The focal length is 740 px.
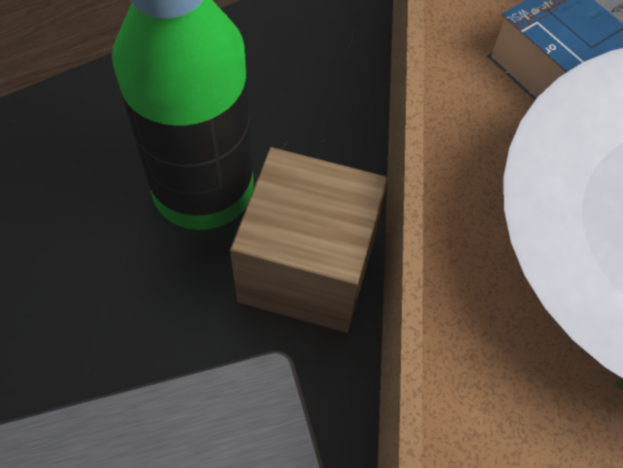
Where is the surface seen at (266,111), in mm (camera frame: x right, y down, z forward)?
(-27, -73, 439)

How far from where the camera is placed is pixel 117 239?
1.294 feet

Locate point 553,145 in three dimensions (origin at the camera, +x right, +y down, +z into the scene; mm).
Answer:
(121, -44, 371)

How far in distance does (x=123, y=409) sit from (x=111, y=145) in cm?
15.9

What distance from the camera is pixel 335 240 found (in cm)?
33.1

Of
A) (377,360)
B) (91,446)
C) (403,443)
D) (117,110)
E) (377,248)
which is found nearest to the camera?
(403,443)

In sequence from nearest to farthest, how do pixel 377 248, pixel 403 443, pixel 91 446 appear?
pixel 403 443
pixel 91 446
pixel 377 248

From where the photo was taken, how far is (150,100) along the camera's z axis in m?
0.307

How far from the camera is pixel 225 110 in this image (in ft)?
1.060

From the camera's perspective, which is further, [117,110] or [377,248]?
[117,110]

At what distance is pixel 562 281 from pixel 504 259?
0.056 metres

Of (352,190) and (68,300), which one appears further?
(68,300)

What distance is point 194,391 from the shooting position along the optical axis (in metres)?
0.343

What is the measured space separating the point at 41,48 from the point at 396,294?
1.455 metres

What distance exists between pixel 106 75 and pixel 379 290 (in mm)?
213

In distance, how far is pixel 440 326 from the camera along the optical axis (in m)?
0.373

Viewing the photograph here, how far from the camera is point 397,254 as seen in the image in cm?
33.2

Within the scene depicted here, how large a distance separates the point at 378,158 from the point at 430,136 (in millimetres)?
34

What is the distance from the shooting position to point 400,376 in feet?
0.936

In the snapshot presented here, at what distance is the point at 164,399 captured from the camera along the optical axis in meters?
0.341

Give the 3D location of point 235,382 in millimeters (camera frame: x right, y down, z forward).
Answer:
(-36, 70, 346)

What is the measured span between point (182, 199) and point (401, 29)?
0.501 feet
